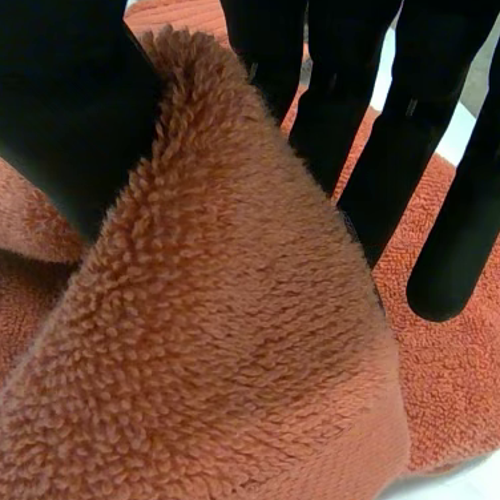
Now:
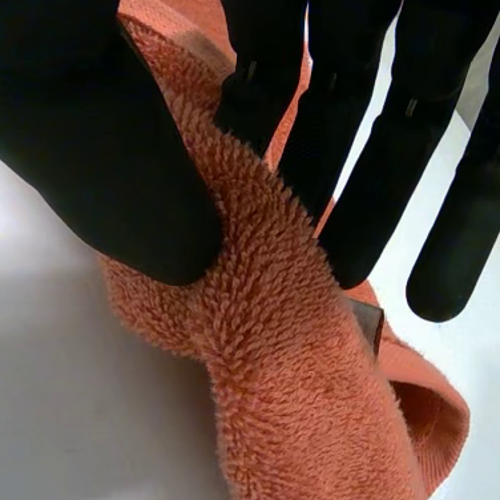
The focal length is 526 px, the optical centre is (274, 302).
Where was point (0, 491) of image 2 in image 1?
out of view
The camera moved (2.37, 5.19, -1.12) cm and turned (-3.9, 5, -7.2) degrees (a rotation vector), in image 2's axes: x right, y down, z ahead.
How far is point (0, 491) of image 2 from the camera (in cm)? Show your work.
Same point in image 1: out of view, so can't triangulate
Estimated depth ~ 13.2 cm
